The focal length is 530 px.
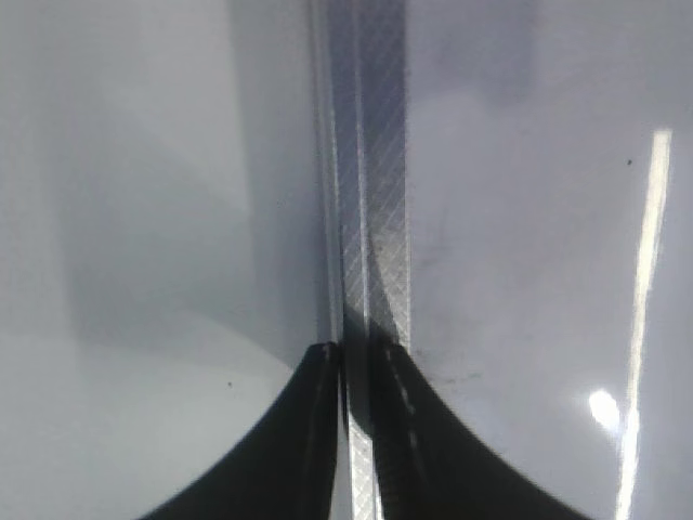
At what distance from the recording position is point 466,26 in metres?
0.11

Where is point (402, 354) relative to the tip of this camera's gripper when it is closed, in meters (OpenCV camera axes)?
(0.009, -0.012, -0.010)

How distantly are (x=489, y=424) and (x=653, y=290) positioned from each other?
56mm

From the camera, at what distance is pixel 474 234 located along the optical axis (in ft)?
0.42

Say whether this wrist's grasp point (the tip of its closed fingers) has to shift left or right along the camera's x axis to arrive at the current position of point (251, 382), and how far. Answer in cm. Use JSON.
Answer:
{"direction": "left", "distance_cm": 2.8}

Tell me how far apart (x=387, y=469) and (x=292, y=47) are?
0.09 m

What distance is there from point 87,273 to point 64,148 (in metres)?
0.03

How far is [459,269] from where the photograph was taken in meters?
0.13

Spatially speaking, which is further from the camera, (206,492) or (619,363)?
(619,363)

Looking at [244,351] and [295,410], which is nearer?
[295,410]

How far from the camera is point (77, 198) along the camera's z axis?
0.12 meters

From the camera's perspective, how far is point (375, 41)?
11.1cm

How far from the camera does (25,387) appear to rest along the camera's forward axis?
0.13 m

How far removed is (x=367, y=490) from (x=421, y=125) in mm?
94

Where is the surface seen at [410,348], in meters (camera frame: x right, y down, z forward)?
(0.016, 0.026, 0.133)

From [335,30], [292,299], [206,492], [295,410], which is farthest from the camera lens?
[292,299]

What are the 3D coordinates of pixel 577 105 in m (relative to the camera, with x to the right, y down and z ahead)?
(0.053, -0.032, 0.124)

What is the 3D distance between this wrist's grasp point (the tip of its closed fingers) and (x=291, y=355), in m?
0.03

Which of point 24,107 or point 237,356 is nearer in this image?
point 24,107

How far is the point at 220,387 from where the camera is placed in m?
0.14

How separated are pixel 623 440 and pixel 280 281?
0.11 meters

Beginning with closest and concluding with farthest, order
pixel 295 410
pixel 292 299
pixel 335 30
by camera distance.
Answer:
pixel 295 410, pixel 335 30, pixel 292 299

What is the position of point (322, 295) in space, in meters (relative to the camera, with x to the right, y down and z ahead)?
(-0.006, 0.013, 0.135)

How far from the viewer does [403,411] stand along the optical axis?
0.287ft

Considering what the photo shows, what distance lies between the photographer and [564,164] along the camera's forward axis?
5.02 inches

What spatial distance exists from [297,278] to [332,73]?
0.05 meters

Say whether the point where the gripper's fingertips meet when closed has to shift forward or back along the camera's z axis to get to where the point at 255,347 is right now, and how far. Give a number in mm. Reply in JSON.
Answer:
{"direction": "forward", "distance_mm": 21}
